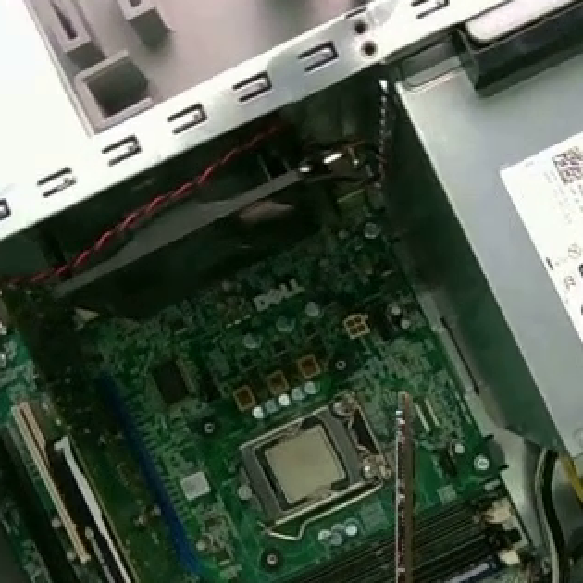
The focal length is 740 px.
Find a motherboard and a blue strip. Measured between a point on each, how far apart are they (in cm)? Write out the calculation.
Motherboard: at (182, 461), depth ≈ 37.7 cm
Blue strip: at (111, 396), depth ≈ 36.8 cm
Gap across the image ≈ 4.7 cm
Depth gap = 37.7 - 36.8 = 0.9 cm
Distance = sqrt(gap across the image^2 + depth gap^2) = sqrt(4.7^2 + 0.9^2) = 4.8 cm
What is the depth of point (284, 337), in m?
0.377
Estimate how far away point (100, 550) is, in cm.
30.6
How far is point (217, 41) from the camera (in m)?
0.386
